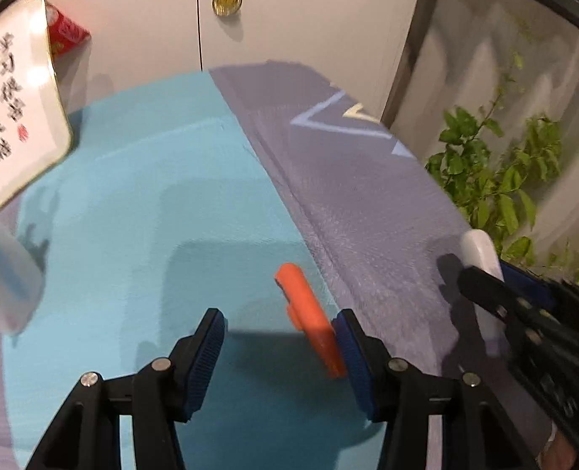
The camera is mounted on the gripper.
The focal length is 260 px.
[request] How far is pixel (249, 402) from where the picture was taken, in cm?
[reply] 10.4 centimetres
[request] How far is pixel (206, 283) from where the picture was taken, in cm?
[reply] 14.0 centimetres
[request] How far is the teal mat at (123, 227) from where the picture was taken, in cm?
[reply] 15.5 centimetres
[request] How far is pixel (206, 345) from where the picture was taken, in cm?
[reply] 8.6 centimetres
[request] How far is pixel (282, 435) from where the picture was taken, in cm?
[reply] 9.6 centimetres
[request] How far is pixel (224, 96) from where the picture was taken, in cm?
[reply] 27.0 centimetres
